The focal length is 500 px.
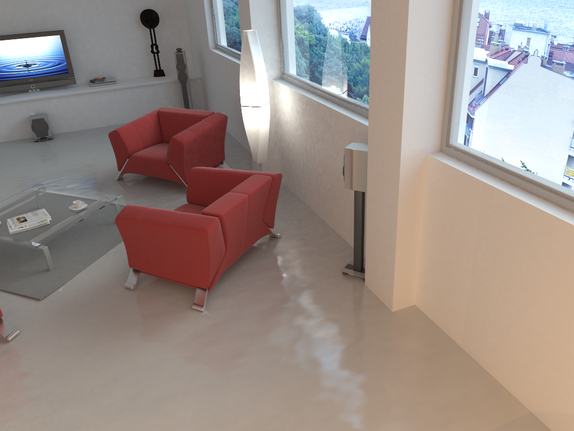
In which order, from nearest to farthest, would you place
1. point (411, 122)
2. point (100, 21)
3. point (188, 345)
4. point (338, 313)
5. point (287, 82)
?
point (411, 122) < point (188, 345) < point (338, 313) < point (287, 82) < point (100, 21)

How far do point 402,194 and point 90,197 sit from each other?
337 centimetres

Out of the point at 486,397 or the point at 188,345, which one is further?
the point at 188,345

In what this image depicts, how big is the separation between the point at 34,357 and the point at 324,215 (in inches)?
111

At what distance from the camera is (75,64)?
8591mm

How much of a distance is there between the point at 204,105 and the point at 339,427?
7.33 m

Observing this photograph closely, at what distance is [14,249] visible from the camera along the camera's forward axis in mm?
4833

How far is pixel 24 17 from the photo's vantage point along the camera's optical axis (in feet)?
26.4

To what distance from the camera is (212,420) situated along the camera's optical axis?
2897 mm

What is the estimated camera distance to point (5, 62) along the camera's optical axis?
7.98m

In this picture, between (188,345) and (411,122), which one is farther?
(188,345)

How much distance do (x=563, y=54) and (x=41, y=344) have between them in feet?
12.1

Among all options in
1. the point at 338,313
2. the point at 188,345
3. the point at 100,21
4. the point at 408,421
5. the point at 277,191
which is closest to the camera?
the point at 408,421

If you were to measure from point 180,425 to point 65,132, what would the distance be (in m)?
6.85

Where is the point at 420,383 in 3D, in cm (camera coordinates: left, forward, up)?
(-82, 306, -103)

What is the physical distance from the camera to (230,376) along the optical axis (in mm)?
3196

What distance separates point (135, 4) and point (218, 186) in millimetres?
5645

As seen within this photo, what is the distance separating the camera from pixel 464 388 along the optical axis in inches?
118

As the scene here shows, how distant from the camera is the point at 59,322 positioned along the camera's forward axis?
379cm

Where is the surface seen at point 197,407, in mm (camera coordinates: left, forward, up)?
(540, 2986, -1153)

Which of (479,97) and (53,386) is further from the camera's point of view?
(53,386)

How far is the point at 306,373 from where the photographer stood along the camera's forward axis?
319cm

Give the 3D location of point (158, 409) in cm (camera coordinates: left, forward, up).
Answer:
(77, 299, -116)
